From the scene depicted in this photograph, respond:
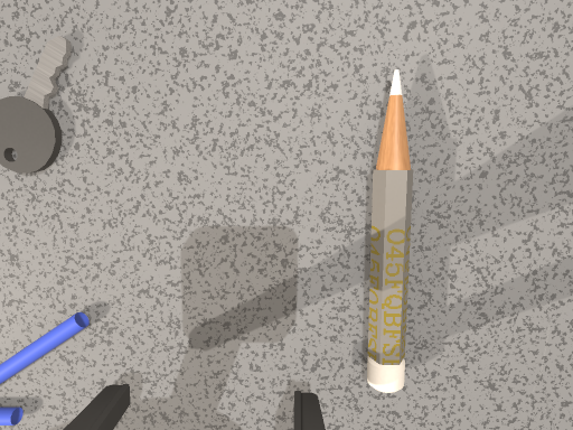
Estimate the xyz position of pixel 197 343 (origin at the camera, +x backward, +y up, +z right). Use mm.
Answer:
(-116, -39, -27)

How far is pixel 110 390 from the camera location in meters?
0.103

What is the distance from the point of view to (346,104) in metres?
0.102

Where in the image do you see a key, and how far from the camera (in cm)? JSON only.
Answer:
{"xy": [34, 115], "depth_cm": 10.5}

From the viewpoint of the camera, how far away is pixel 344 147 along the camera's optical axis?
0.104 metres

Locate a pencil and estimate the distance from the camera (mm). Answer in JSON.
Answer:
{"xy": [390, 250], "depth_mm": 98}

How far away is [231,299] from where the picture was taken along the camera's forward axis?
0.371 feet

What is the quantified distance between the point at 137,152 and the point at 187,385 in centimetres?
7.3

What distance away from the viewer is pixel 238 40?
3.98 inches

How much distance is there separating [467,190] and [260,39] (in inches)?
2.71

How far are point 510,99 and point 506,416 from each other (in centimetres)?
9.2

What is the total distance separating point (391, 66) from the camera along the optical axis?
0.100 metres

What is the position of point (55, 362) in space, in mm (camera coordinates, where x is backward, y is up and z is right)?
(-120, -47, -73)

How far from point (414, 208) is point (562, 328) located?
5.5cm

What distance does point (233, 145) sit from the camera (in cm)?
10.6

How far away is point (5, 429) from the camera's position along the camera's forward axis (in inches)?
4.95
